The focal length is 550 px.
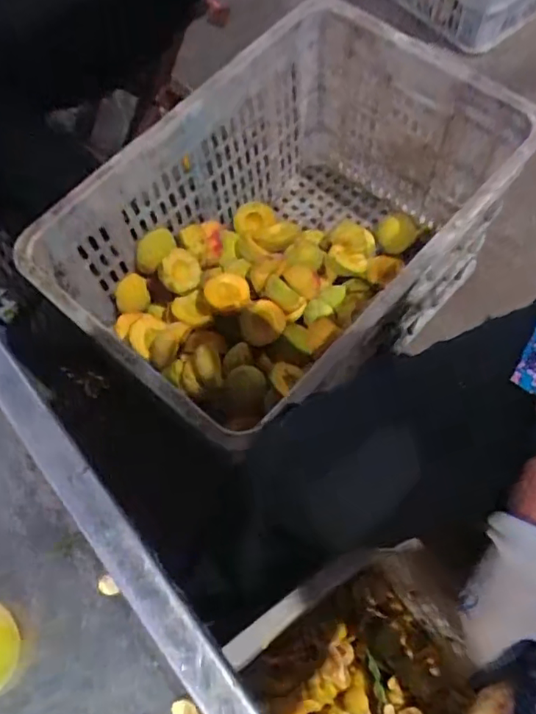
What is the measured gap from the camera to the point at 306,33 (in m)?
0.858

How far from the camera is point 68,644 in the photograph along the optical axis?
1.067ft

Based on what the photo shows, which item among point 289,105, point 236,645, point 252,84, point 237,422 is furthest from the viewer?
point 289,105

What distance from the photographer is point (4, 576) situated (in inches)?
13.63

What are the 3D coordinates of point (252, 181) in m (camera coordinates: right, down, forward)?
(-0.026, -0.296, 0.947)

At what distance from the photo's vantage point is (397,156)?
87.8cm

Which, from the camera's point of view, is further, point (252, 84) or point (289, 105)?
point (289, 105)

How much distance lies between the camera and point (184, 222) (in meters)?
0.829

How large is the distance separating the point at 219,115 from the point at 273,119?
158mm

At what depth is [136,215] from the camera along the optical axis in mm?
736

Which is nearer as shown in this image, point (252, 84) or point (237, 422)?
point (237, 422)

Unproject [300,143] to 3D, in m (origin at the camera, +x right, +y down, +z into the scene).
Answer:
(0.059, -0.381, 1.002)

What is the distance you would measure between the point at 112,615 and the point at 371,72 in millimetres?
884

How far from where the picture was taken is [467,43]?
1218 millimetres

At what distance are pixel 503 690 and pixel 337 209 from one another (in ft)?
2.737

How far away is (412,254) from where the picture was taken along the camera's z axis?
3.014 ft

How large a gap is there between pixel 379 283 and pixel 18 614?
2.209 feet

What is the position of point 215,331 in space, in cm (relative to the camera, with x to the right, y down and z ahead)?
(-7.2, -3.5, 74.8)

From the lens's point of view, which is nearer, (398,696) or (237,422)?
(398,696)

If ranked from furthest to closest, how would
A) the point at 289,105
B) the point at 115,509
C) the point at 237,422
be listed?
the point at 289,105
the point at 237,422
the point at 115,509

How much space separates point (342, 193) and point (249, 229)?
245 millimetres

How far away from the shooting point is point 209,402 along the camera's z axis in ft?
2.321

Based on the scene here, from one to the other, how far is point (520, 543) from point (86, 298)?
63.1cm
